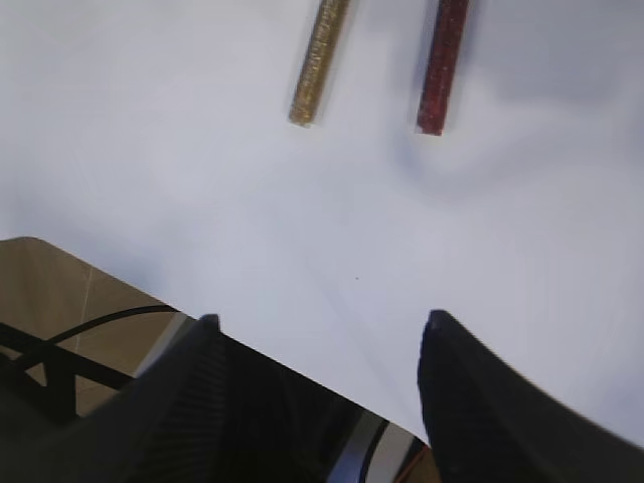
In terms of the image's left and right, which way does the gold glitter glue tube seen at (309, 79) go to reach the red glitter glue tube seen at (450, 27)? right
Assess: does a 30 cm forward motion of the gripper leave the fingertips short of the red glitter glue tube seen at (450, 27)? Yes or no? no
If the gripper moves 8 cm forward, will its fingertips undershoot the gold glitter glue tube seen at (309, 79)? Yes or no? yes
